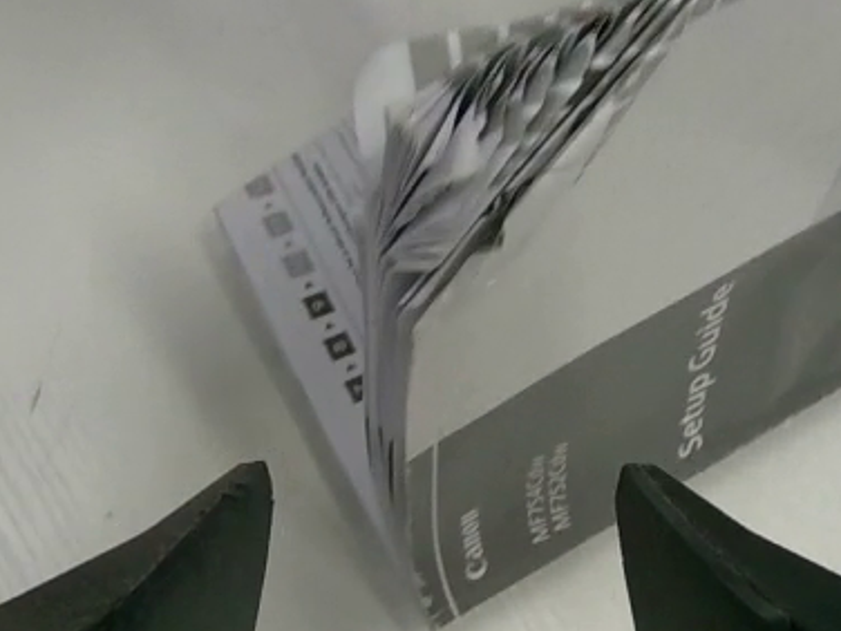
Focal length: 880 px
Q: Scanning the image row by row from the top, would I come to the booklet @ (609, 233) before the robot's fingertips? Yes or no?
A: yes
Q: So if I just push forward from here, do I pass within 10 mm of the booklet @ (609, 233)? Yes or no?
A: no
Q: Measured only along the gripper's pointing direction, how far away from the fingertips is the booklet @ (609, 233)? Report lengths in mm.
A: 48
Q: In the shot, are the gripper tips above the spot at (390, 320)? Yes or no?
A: no
